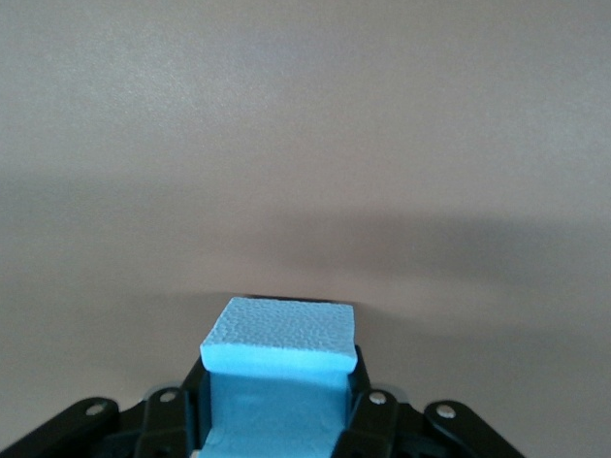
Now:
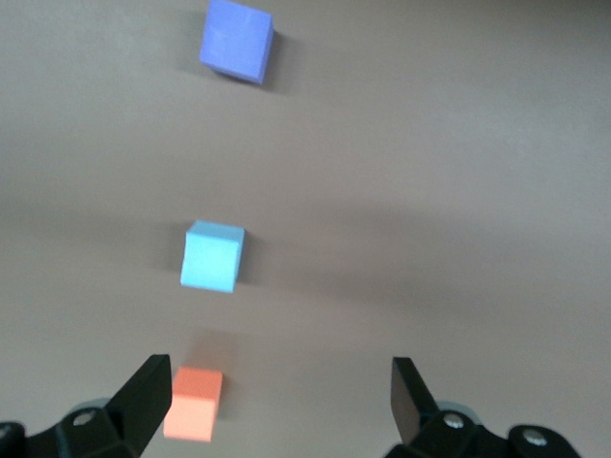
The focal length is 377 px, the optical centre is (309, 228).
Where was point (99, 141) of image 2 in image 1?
[8, 147]
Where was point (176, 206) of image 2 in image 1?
[190, 280]
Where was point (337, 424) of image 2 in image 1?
out of view
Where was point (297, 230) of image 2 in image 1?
[476, 315]
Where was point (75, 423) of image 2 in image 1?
on the gripper
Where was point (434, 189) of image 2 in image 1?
out of view
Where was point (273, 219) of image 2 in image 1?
[416, 294]
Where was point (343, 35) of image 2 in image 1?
out of view
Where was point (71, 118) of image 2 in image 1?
out of view
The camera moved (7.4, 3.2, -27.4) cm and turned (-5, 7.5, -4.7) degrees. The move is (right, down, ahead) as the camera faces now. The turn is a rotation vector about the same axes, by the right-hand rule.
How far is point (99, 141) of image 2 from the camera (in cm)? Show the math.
Same point in image 1: (8, 147)
Lens distortion: small
With the camera's turn undone = (8, 147) rotated by (5, -7.5, 4.7) degrees = (-83, 68)
Parallax in x = -83 − 99 = -182 px
Pixels from centre = -83 − 309 = -392 px
Depth = (focal length × move right − pixels from centre × move ahead) / parallax = (377 × 7.4 − (-392) × (-27.4)) / (-182) = (2789.8 − 10740.8) / (-182) = -7951 / (-182) = 43.7 cm
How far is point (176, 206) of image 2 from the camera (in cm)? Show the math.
Same point in image 1: (190, 280)
Lens distortion: small
With the camera's turn undone = (190, 280) rotated by (5, -7.5, 4.7) degrees = (131, 236)
Parallax in x = 131 − 176 = -45 px
Pixels from centre = 131 − 309 = -178 px
Depth = (focal length × move right − pixels from centre × move ahead) / parallax = (377 × 7.4 − (-178) × (-27.4)) / (-45) = (2789.8 − 4877.2) / (-45) = -2087.4 / (-45) = 46.4 cm
